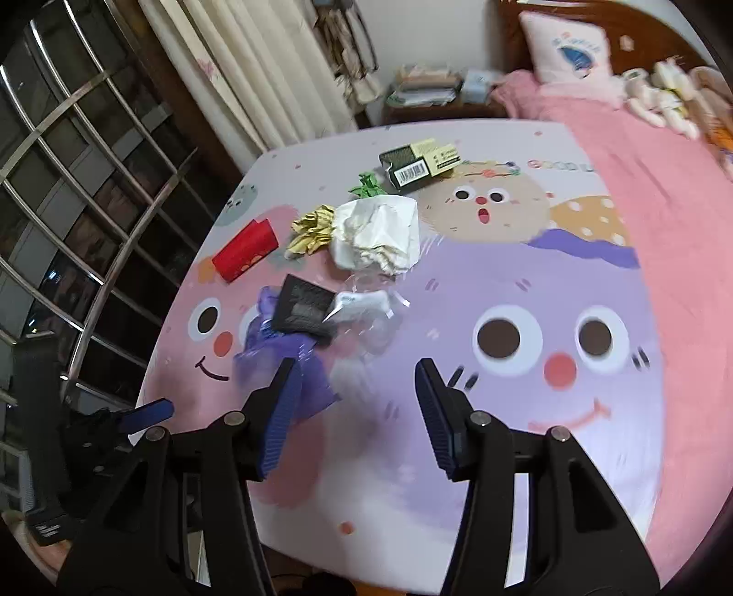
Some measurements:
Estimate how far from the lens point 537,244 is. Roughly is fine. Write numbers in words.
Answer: Twenty-eight centimetres.
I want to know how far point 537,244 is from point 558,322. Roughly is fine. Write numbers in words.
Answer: Ten centimetres.
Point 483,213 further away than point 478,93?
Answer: No.
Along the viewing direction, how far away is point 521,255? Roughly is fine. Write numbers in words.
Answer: Twenty-eight centimetres.
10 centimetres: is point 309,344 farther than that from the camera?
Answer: Yes.
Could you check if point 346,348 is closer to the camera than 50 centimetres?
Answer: Yes.
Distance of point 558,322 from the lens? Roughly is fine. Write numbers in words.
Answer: Twenty-three centimetres.
